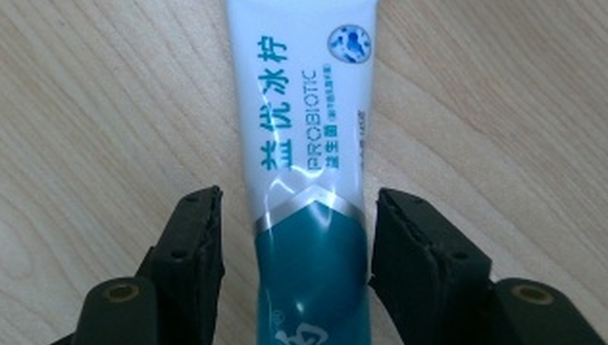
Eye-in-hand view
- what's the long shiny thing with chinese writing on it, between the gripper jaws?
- a toothpaste tube
- what is distance of the wooden table at [0, 108] to the camera
- 12.3 centimetres
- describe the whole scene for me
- A white and teal tube with Chinese text and the word PROBIOTIC lies on a light wood-grain surface. Two black gripper fingers sit on either side of it near the bottom of the view. Nothing else is on the surface in view.
- How far is the surface at [141, 114] from the wooden table at [0, 108]?
- 4.5 centimetres
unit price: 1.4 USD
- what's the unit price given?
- 1.4 USD
- Tell me the distance from the viewpoint to the surface at [249, 135].
- 11.1 centimetres
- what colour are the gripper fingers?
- black
- I want to know how far the surface at [254, 83] is from the camera.
- 11.2 centimetres
